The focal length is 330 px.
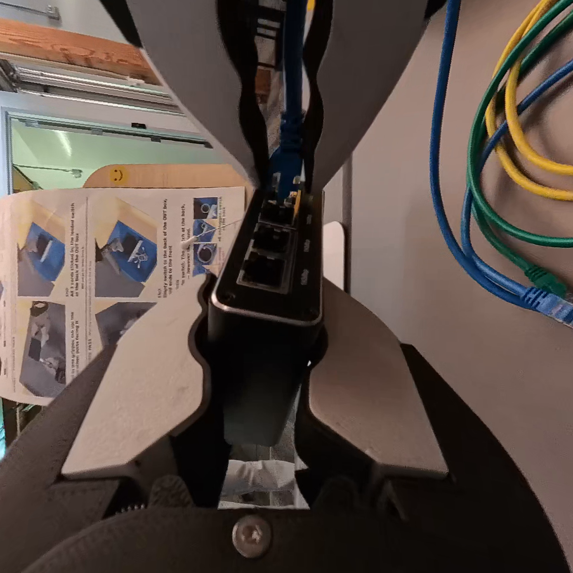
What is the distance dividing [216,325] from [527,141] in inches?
10.39

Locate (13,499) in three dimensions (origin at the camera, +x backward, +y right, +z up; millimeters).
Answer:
(-52, -48, -38)

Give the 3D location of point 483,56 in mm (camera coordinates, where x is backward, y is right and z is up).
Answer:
(-290, 155, 181)

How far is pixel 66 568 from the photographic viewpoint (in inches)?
1.65

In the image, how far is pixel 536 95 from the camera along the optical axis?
0.244 m

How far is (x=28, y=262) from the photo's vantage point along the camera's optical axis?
41.8cm

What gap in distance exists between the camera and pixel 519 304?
8.92 inches

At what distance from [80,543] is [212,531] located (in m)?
0.019

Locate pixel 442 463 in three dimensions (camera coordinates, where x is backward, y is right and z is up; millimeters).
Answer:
(-64, 29, -34)

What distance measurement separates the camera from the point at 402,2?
77 millimetres

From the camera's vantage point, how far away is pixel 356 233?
1.464ft

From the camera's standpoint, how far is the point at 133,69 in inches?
100.20

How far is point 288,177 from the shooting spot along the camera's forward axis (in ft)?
0.386

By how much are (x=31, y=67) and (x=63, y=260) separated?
4.890 meters

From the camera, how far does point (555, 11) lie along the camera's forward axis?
0.225 meters

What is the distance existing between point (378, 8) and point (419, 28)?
0.036 feet

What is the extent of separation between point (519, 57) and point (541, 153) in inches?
2.78
